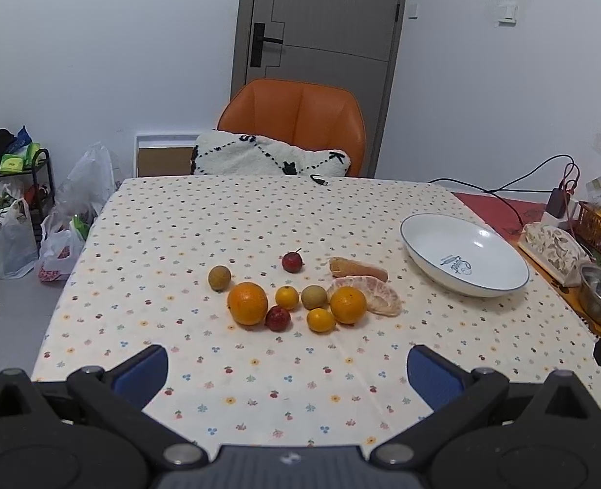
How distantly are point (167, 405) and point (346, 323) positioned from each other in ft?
0.647

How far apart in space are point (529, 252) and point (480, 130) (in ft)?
2.940

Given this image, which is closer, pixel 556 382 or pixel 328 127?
pixel 556 382

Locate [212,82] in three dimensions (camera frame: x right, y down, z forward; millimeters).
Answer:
(-446, -835, 1692)

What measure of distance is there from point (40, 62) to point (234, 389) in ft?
6.478

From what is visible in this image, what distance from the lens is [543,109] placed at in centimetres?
96.1

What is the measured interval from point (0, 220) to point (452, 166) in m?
2.093

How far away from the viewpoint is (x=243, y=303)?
0.341 m

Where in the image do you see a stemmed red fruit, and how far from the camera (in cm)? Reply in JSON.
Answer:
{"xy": [293, 263], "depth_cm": 44.3}

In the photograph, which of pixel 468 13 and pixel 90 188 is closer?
pixel 468 13

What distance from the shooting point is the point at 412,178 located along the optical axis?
1788 millimetres

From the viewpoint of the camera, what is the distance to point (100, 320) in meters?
0.327

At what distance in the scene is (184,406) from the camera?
0.263 meters

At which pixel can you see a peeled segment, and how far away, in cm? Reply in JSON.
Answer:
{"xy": [358, 270], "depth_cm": 42.5}

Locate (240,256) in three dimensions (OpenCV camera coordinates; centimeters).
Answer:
(-7.8, 1.6, 46.5)

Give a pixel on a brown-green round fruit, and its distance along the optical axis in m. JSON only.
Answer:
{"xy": [314, 297], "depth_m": 0.384}

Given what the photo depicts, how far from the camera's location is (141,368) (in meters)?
0.111

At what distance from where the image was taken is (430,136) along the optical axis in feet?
5.278

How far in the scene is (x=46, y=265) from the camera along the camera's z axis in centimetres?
136.9

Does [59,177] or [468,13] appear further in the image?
[59,177]
